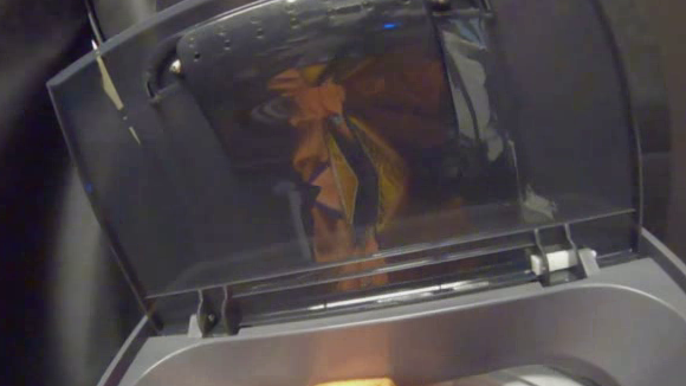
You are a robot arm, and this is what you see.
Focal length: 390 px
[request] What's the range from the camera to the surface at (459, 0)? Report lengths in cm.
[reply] 18.1
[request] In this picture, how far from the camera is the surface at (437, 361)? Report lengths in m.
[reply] 0.206
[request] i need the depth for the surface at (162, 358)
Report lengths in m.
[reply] 0.211
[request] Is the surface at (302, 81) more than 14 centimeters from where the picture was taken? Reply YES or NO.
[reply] YES.
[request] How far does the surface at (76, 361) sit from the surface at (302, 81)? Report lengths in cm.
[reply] 36.1
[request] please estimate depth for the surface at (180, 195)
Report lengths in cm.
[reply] 22.9
